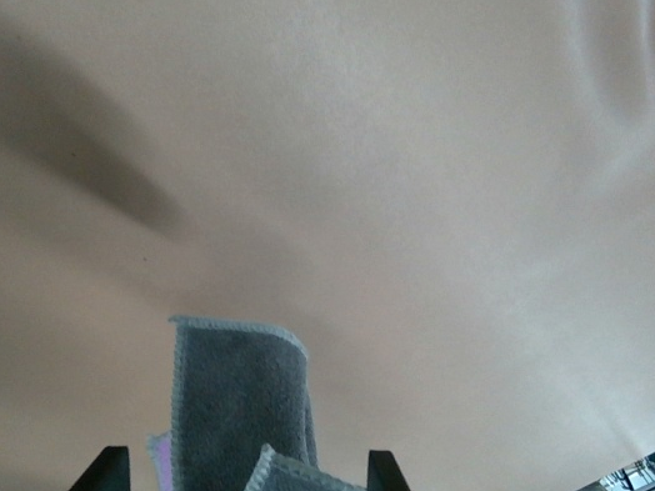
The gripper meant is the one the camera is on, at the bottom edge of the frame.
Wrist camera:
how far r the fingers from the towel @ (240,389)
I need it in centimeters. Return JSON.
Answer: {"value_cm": 7.8}
